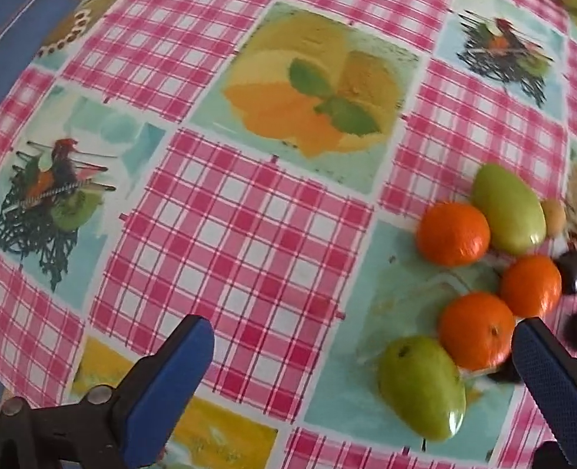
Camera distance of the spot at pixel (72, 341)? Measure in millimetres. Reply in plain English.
The spot at pixel (72, 341) has a depth from the camera of 173 millimetres.

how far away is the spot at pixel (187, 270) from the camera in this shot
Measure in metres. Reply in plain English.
Seen from the camera, the spot at pixel (187, 270) lies at a depth of 0.183 metres.

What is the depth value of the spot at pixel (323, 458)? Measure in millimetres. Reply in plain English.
The spot at pixel (323, 458) sits 161 millimetres from the camera.

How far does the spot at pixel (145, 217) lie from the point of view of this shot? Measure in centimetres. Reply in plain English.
The depth of the spot at pixel (145, 217) is 18.9 centimetres.

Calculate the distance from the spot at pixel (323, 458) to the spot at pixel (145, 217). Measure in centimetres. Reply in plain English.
Between the spot at pixel (323, 458) and the spot at pixel (145, 217), the distance is 15.7 centimetres.

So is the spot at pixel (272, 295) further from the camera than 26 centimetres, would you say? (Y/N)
N

